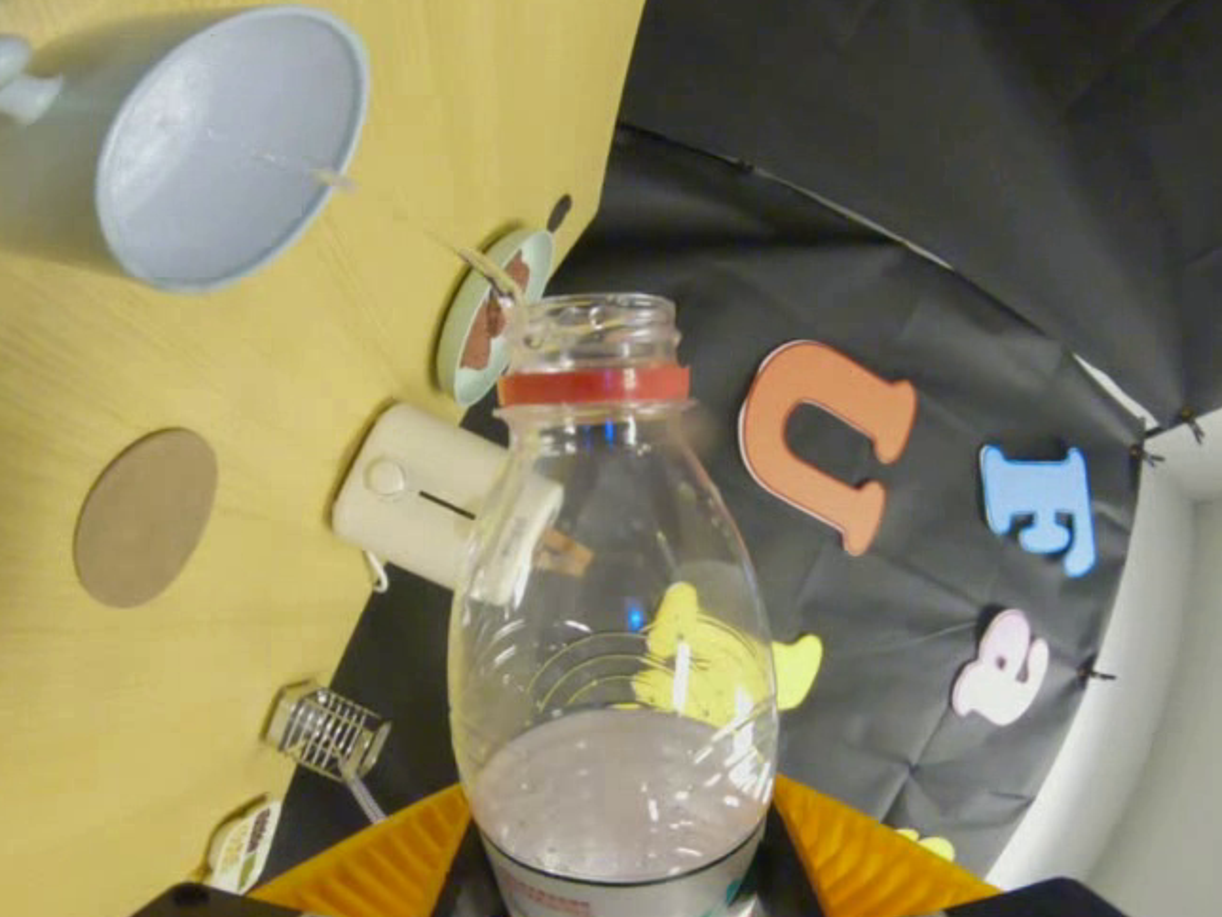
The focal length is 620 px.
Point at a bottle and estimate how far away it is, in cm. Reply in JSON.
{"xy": [610, 654], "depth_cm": 9.4}
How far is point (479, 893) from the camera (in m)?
0.101
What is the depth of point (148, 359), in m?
0.209
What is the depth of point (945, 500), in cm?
102.3
